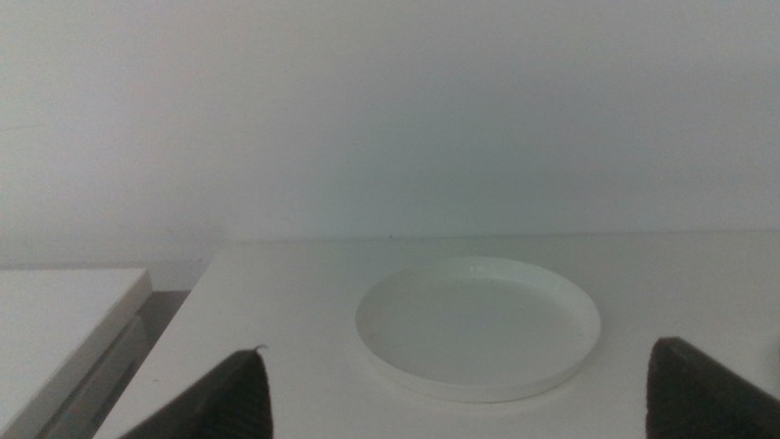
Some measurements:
* **the white bowl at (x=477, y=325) from gripper fingertips (inches):** 14.4
